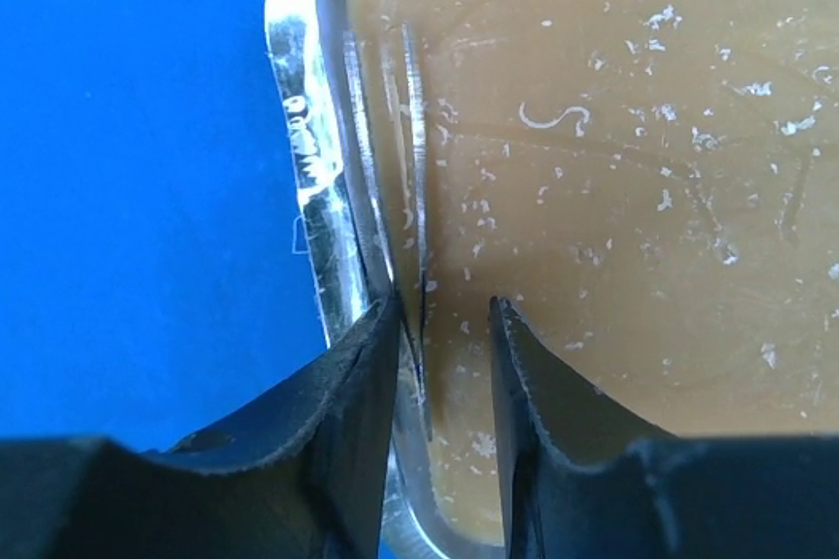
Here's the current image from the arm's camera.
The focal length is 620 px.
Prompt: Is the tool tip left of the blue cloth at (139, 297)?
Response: No.

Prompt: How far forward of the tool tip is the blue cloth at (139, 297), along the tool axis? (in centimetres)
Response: 1.9 cm.

